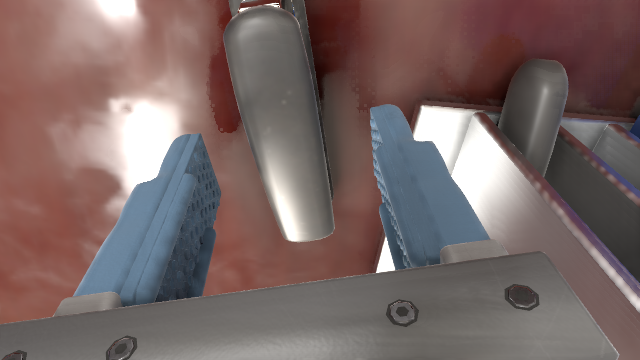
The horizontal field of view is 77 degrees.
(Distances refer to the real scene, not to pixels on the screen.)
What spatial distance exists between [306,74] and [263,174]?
0.133 ft

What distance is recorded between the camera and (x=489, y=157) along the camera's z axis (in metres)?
0.151

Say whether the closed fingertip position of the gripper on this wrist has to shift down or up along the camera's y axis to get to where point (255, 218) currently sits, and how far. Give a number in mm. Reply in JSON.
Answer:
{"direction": "down", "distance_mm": 30}

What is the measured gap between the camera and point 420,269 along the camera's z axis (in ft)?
0.219

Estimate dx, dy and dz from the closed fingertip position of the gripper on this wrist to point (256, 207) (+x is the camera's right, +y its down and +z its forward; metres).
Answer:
(-0.021, 0.024, 0.047)

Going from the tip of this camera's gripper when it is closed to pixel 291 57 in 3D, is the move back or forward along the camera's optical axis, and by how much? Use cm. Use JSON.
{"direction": "back", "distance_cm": 3.5}

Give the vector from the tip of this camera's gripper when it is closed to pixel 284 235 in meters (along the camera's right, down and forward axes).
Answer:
(-0.004, 0.034, 0.020)

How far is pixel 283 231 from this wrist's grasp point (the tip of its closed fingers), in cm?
3.7

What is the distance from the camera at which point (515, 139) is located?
0.152 meters

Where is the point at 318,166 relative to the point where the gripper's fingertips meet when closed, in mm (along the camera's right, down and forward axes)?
(10, 6, -9)

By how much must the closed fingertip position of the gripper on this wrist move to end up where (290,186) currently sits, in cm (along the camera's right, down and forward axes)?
(0.0, 1.3, -0.5)

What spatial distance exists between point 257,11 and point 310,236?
0.094 meters

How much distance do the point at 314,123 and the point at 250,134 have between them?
0.021 metres

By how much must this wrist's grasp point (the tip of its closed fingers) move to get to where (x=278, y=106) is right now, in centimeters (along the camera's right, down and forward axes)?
(-0.2, -1.2, -2.7)

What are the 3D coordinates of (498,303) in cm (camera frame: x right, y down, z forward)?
(2.6, 1.8, 6.0)

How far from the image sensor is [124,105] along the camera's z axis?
167 millimetres

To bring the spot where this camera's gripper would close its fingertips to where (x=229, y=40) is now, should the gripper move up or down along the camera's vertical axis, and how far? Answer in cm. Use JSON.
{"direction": "up", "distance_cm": 3.0}

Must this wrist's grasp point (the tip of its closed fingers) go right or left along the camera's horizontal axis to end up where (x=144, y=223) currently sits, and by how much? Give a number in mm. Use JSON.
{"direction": "left", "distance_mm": 34}

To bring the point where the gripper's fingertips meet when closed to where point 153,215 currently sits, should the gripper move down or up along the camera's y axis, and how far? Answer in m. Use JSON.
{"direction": "down", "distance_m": 0.020}

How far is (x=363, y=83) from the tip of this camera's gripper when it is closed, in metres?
0.043
